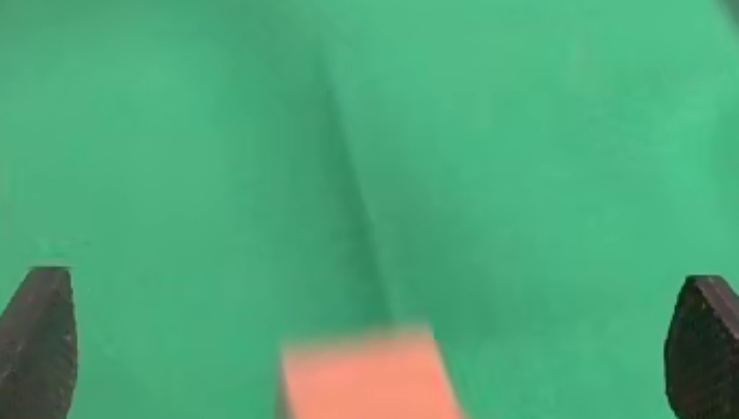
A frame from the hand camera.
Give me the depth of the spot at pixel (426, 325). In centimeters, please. 58.3 cm
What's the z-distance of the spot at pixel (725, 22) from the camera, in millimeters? 757 mm
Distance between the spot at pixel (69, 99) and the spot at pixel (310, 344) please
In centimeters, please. 28.0 cm
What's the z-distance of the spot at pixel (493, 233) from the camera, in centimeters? 62.9 cm
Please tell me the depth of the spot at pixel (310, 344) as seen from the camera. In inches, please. 22.5 in
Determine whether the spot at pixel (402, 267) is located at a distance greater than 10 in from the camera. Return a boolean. True
